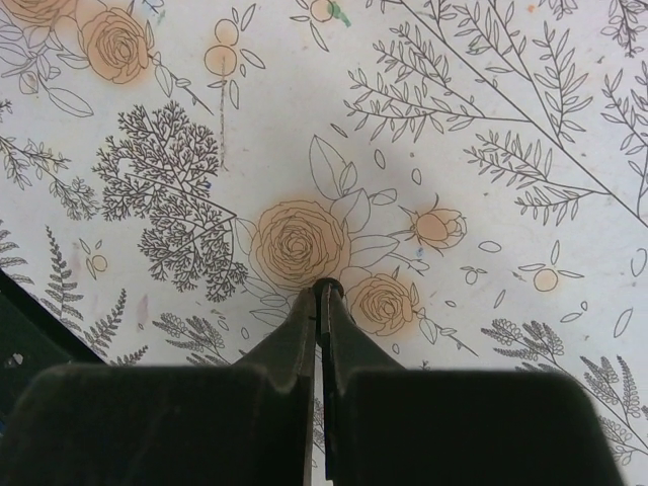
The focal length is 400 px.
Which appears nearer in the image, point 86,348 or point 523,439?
point 523,439

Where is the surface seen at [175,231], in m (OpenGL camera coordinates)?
(-0.063, 0.007, -0.168)

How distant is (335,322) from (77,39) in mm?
151

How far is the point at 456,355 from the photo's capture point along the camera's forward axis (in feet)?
0.544

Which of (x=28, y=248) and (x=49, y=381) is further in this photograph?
(x=28, y=248)

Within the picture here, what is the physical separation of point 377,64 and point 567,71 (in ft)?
0.217

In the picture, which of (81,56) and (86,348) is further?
(86,348)

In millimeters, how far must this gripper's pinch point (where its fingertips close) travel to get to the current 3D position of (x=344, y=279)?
19

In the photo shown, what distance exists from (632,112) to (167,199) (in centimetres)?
17.8

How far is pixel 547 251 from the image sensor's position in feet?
0.498

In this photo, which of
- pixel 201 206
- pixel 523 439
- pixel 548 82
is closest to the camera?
pixel 523 439

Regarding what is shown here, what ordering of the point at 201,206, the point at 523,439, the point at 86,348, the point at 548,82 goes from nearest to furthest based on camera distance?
1. the point at 523,439
2. the point at 548,82
3. the point at 201,206
4. the point at 86,348

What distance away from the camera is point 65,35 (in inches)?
6.11

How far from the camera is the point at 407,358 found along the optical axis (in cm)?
16.9

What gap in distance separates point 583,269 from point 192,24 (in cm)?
17.6

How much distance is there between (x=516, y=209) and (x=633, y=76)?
5.7 cm

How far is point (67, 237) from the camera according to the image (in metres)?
0.175

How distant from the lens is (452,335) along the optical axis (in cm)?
16.4

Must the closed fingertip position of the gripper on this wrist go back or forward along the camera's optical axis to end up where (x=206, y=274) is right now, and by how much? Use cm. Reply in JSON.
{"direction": "forward", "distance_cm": 2.2}

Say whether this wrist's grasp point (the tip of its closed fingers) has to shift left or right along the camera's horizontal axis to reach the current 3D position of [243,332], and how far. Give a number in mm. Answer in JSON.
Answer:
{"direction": "left", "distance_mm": 34}

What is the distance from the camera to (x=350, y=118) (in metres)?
0.150

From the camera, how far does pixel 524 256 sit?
153 mm

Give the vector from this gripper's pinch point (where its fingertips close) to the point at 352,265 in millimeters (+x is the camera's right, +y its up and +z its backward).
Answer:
(13, 12, -13)

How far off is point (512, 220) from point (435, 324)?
2.01 inches

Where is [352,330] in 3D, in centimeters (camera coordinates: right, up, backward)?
(0.7, -2.1, -10.2)

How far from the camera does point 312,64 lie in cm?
14.7

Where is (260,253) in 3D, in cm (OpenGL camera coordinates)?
(-2.6, -0.3, -16.6)
